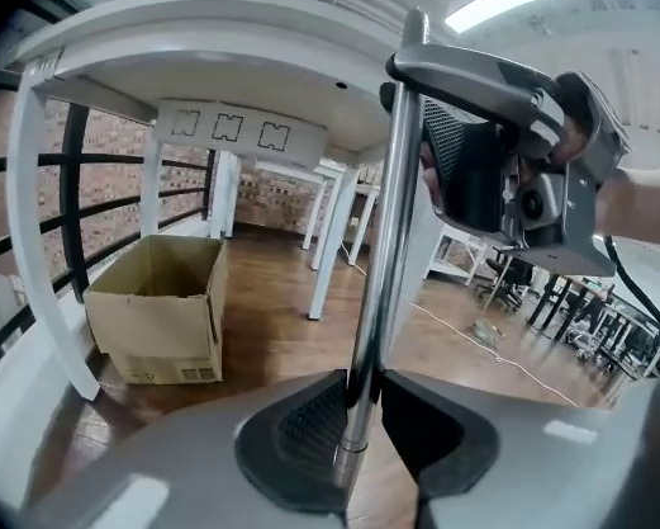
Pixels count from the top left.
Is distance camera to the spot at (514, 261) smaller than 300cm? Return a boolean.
true

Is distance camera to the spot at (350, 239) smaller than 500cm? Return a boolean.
true

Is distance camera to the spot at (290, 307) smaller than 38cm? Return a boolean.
false

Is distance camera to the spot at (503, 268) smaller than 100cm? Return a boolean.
false

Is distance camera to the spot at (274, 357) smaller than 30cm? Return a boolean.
false

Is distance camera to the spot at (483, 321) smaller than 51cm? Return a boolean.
false

